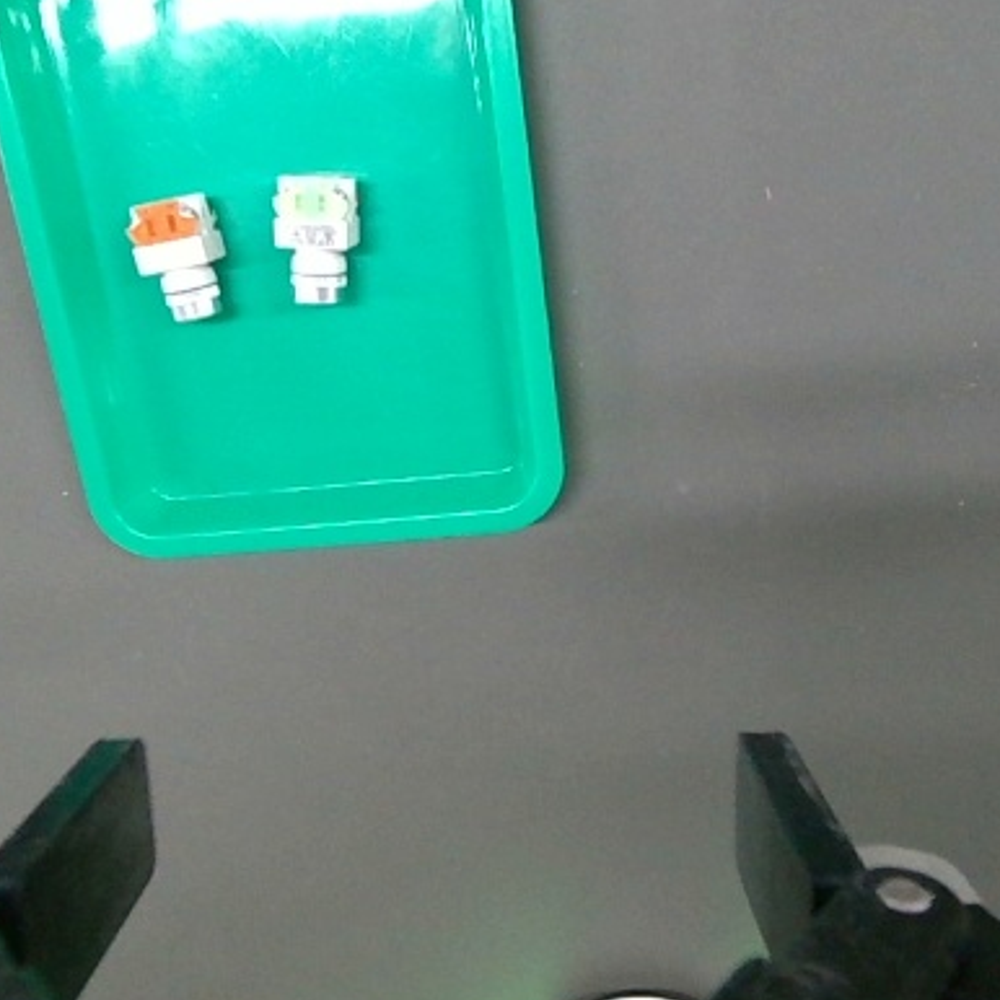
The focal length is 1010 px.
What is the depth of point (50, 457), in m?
0.58
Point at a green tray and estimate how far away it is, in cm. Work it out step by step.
Position in the image: (218, 34)
Opposite edges: (21, 243), (530, 179)
Size in pixels = √((530 − 21)² + (243 − 179)²) = 513 px
True size ≈ 26.5 cm
Depth = focal length × true size ÷ size in pixels = 1010 × 26.5 ÷ 513 = 52.2 cm
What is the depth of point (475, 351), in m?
0.54
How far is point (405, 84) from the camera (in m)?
0.50
